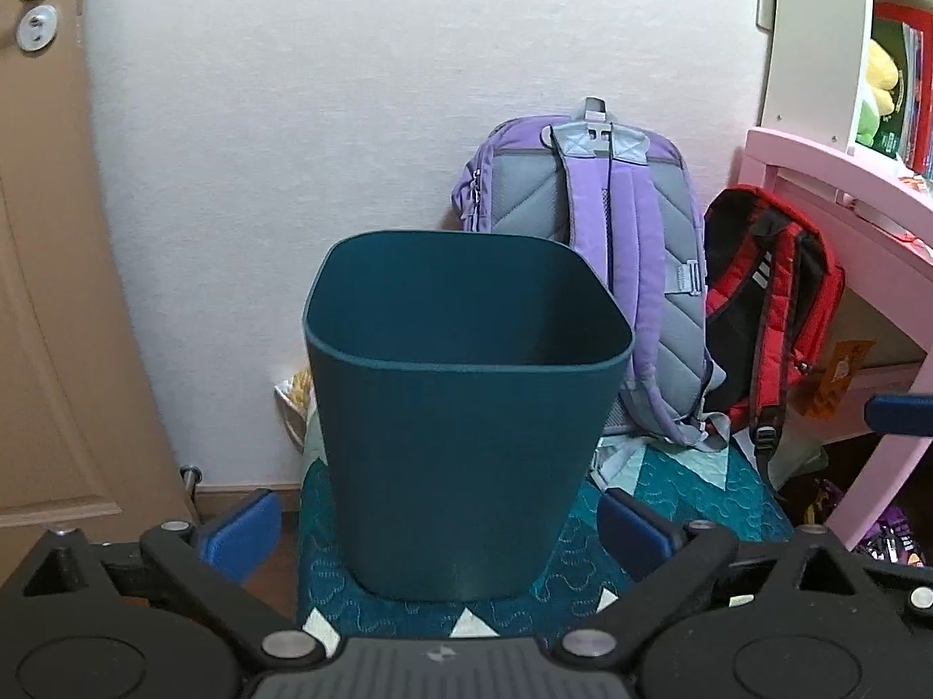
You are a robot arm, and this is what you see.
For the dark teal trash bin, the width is 189 millimeters.
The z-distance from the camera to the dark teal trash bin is 342 millimeters.
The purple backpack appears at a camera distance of 564 millimeters.
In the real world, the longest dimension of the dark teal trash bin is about 345 millimeters.
